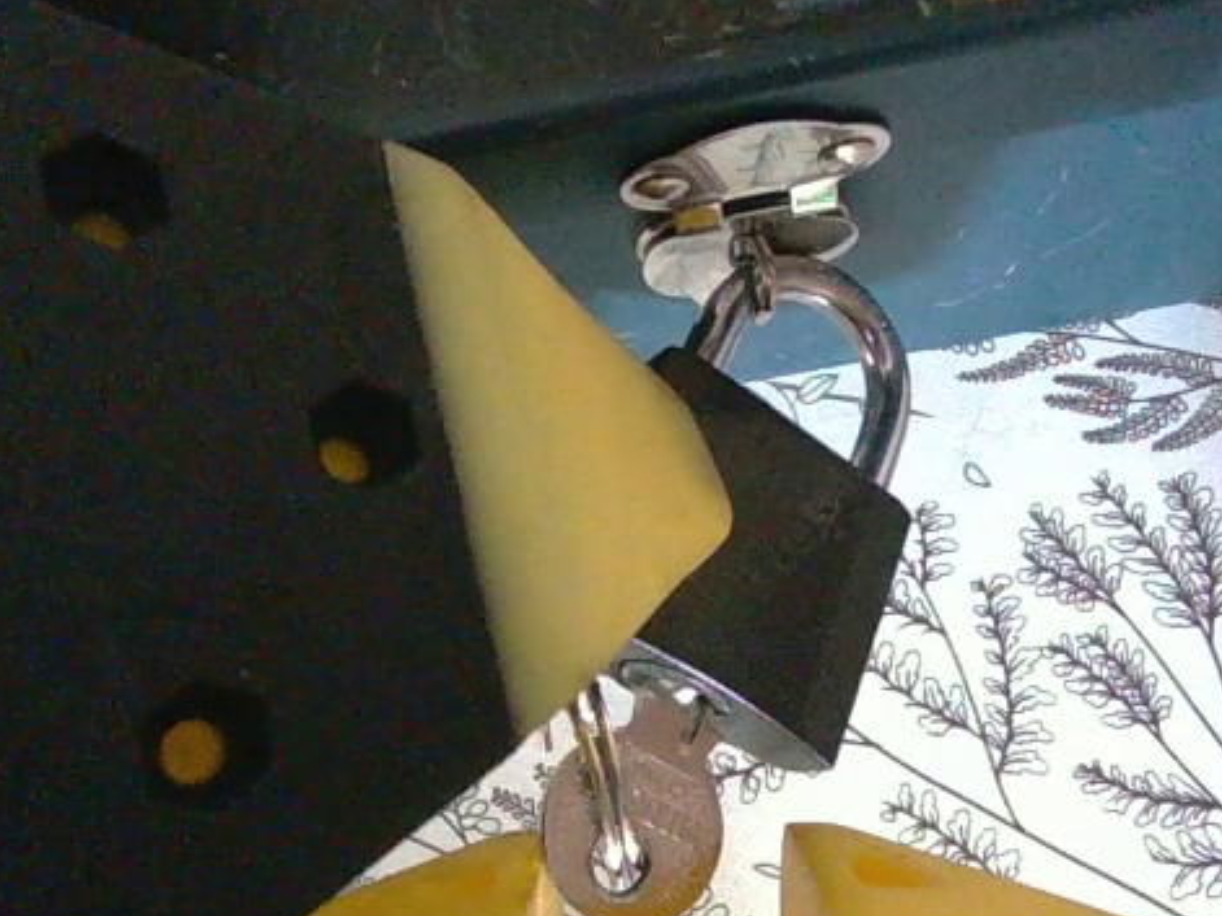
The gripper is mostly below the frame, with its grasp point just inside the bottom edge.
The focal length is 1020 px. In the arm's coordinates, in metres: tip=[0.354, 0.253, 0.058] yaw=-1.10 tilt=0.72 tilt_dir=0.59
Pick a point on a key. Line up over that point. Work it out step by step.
Key: pixel (631, 839)
Going straight down, the gripper lands at: (671, 878)
Gap right in the image ~ -0.002 m
Gap up in the image ~ 0.004 m
Image right, in the arm's axes = (cos(yaw), sin(yaw)) = (cos(-1.10), sin(-1.10)) = (0.454, -0.891)
Image up, in the arm's axes = (-sin(yaw), cos(yaw)) = (0.891, 0.454)
Move = gap right * image right + gap up * image up = -0.002 * (0.454, -0.891) + 0.004 * (0.891, 0.454) = (0.003, 0.004) m
Target = tip + move = (0.354, 0.253) + (0.003, 0.004) = (0.357, 0.257) m
Distance to move = sqrt(0.003**2 + 0.004**2) = 0.005 m
Already lined up (within 0.02 m)? 0.005 < 0.02, so yes
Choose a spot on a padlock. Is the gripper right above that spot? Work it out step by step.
Padlock: pixel (782, 585)
Going straight down, the gripper lands at: (671, 878)
Gap right in the image ~ 0.012 m
Gap up in the image ~ 0.025 m
Image right, in the arm's axes = (cos(yaw), sin(yaw)) = (cos(-1.10), sin(-1.10)) = (0.454, -0.891)
Image up, in the arm's axes = (-sin(yaw), cos(yaw)) = (0.891, 0.454)
Move = gap right * image right + gap up * image up = 0.012 * (0.454, -0.891) + 0.025 * (0.891, 0.454) = (0.028, 0.001) m
Target = tip + move = (0.354, 0.253) + (0.028, 0.001) = (0.382, 0.254) m
Distance to move = sqrt(0.028**2 + 0.001**2) = 0.028 m
Lined up (within 0.02 m)? 0.028 >= 0.02, so no
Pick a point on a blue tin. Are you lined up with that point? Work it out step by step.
Blue tin: pixel (1171, 159)
Going straight down, the gripper lands at: (671, 878)
Gap right in the image ~ 0.054 m
Gap up in the image ~ 0.069 m
Image right, in the arm's axes = (cos(yaw), sin(yaw)) = (cos(-1.10), sin(-1.10)) = (0.454, -0.891)
Image up, in the arm's axes = (-sin(yaw), cos(yaw)) = (0.891, 0.454)
Move = gap right * image right + gap up * image up = 0.054 * (0.454, -0.891) + 0.069 * (0.891, 0.454) = (0.086, -0.017) m
Target = tip + move = (0.354, 0.253) + (0.086, -0.017) = (0.440, 0.236) m
Distance to move = sqrt(0.086**2 + (-0.017)**2) = 0.088 m
Lined up (within 0.02 m)? 0.088 >= 0.02, so no
